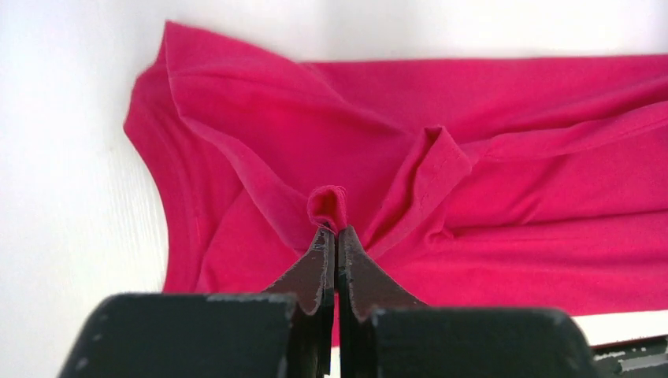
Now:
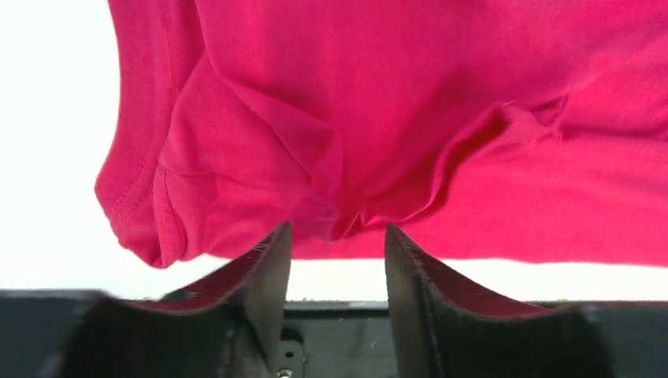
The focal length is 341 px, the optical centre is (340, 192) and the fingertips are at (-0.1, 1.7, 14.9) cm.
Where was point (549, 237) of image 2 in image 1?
[475, 303]
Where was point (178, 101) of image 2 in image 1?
[205, 256]
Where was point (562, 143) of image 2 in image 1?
[455, 240]
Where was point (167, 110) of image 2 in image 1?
[197, 264]
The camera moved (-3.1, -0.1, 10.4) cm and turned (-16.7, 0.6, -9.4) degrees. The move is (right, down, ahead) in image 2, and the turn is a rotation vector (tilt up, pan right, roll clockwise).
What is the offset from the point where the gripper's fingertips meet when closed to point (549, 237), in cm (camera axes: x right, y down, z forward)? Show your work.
Same point in image 1: (475, 303)
Lens distortion: small
With the camera's turn undone = (475, 303) rotated by (16.7, -0.6, 9.4) degrees = (453, 219)
Disparity in x = 453 - 549 = -96 px
Pixels from centre = 453 - 340 = 113 px
Depth = (focal length * move right - pixels from centre * move ahead) / disparity = (341 * (-3.1) - 113 * 10.4) / (-96) = (-1057.1 - 1175.2) / (-96) = -2232.3 / (-96) = 23.3 cm
Right of the camera ~ 14.5 cm
Down from the camera ~ 3.1 cm
Offset = (right, down, depth) - fingertips = (14.5, 3.1, 23.3) - (-0.1, 1.7, 14.9) = (14.6, 1.4, 8.4) cm
Would closing now pinch that exact spot? no
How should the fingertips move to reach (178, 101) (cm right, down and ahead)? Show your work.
Same point in image 1: (205, 256)
Lens distortion: small, but the point shifts too little to triangulate reliably
Estimated depth ~ 16.6 cm
Right of the camera = (x - centre x) * depth / focal length = (178 - 340) * 16.6 / 341 = -7.9 cm
Down from the camera = (y - centre y) * depth / focal length = (101 - 192) * 16.6 / 341 = -4.4 cm
Offset = (right, down, depth) - fingertips = (-7.9, -4.4, 16.6) - (-0.1, 1.7, 14.9) = (-7.8, -6.1, 1.7) cm
Would closing now pinch that exact spot? no
